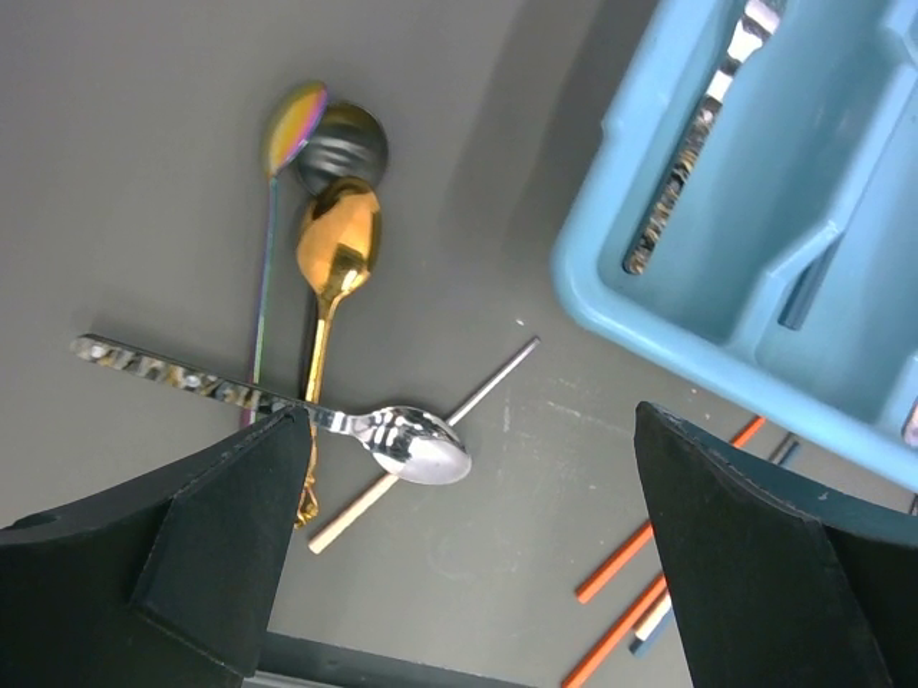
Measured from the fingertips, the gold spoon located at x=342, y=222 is 18.7 centimeters away.
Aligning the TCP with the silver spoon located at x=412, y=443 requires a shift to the left.
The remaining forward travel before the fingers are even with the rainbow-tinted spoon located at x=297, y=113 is 18.5 centimeters.
